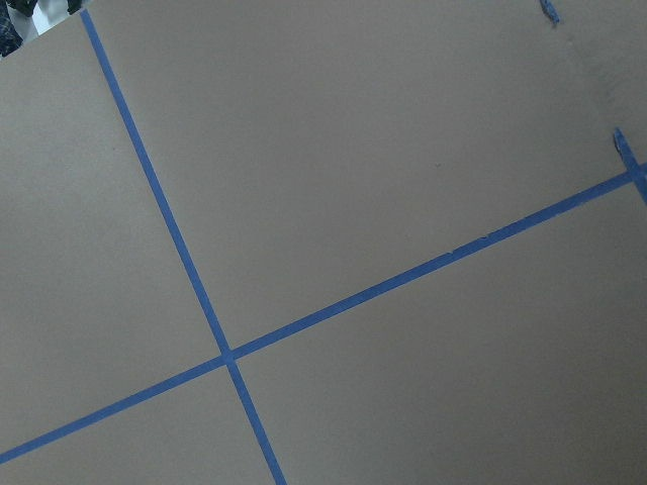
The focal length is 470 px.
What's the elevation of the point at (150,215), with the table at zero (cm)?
0.0cm.
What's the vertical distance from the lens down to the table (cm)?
43.9cm.
